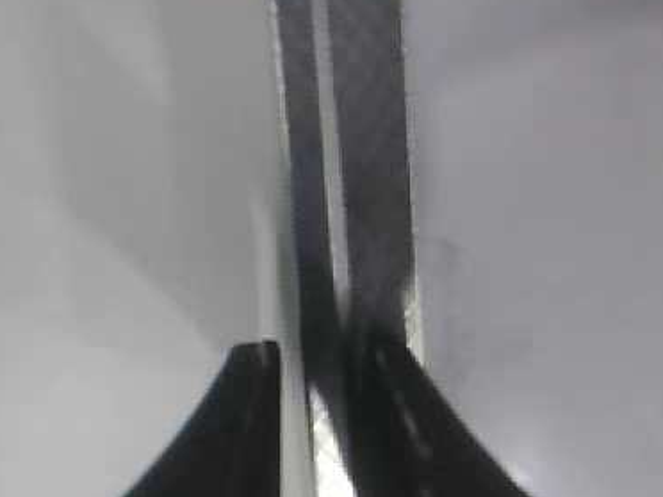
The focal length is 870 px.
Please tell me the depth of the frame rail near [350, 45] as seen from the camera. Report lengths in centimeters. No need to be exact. Depth: 12 cm.
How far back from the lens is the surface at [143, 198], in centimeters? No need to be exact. It's roughly 13 cm from the lens.
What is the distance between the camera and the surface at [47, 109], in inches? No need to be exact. It's about 5 in away.
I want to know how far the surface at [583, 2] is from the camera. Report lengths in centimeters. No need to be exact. The surface at [583, 2] sits about 12 cm away.
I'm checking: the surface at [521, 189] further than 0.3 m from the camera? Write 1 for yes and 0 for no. 0
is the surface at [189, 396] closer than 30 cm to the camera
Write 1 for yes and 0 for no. 1
